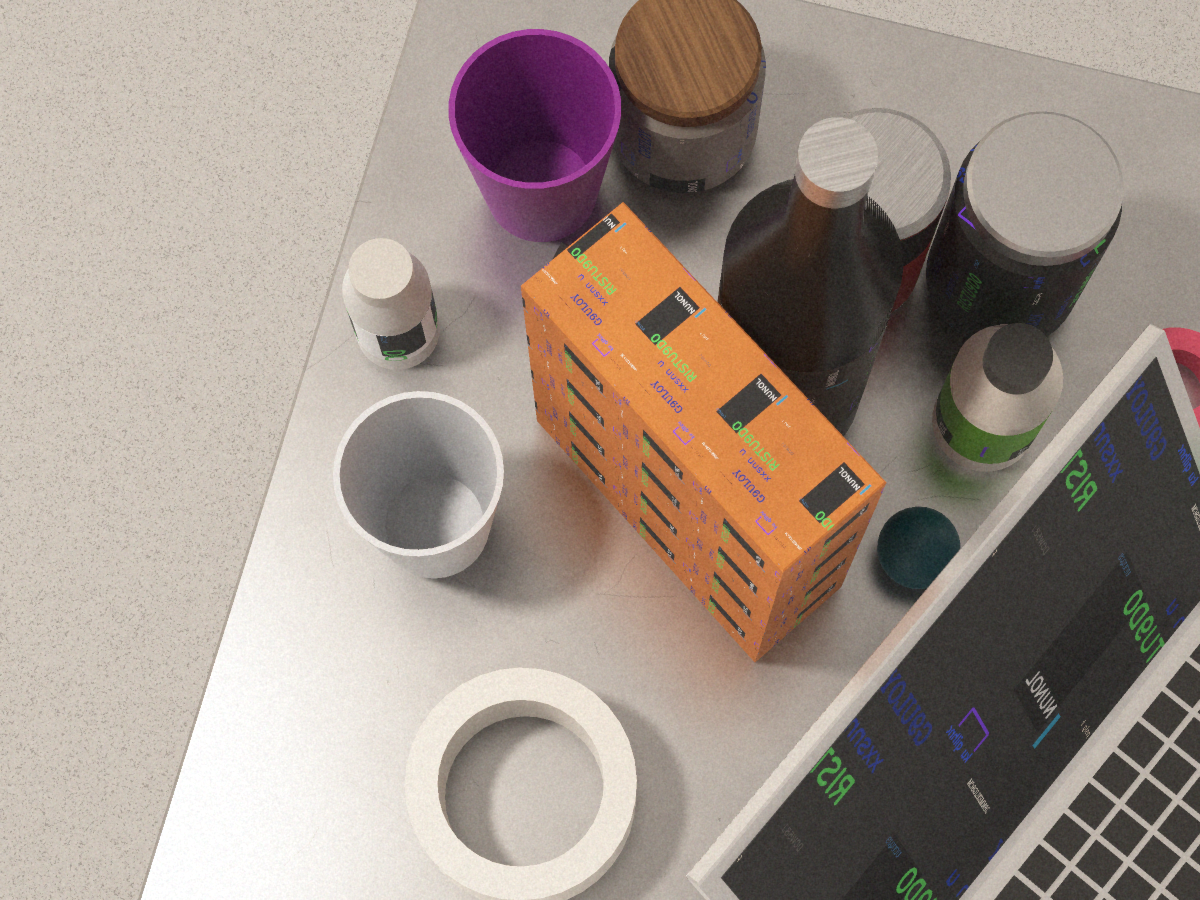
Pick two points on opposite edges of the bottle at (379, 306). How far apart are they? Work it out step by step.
Physical size ≈ 4.1 cm
Edge pixels: (348, 314), (432, 293)
Apparent size = sqrt((432 - 348)^2 + (314 - 293)^2) = 87 px
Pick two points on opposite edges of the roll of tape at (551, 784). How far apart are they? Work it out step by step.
Physical size ≈ 10.5 cm
Edge pixels: (405, 784), (636, 784)
Apparent size = 636 - 405 = 231 px
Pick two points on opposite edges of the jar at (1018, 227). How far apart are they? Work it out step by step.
Physical size ≈ 7.4 cm
Edge pixels: (948, 199), (1099, 259)
Apparent size = sqrt((1099 - 948)^2 + (259 - 199)^2) = 162 px
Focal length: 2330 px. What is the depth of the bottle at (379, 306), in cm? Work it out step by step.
Depth = focal length * physical size / apparent size = 2330 * 4.1 / 87 = 109.8 cm
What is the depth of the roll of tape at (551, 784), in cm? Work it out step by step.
Depth = focal length * physical size / apparent size = 2330 * 10.5 / 231 = 105.9 cm
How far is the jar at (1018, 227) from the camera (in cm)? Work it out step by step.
Depth = focal length * physical size / apparent size = 2330 * 7.4 / 162 = 106.4 cm
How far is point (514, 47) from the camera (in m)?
1.112
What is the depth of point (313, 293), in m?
2.011
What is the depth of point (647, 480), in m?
1.031
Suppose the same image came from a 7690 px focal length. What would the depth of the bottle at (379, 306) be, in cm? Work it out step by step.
Depth = focal length * physical size / apparent size = 7690 * 4.1 / 87 = 362.4 cm
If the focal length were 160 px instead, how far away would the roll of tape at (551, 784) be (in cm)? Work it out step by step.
Depth = focal length * physical size / apparent size = 160 * 10.5 / 231 = 7.3 cm
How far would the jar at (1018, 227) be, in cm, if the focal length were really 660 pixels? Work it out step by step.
Depth = focal length * physical size / apparent size = 660 * 7.4 / 162 = 30.1 cm
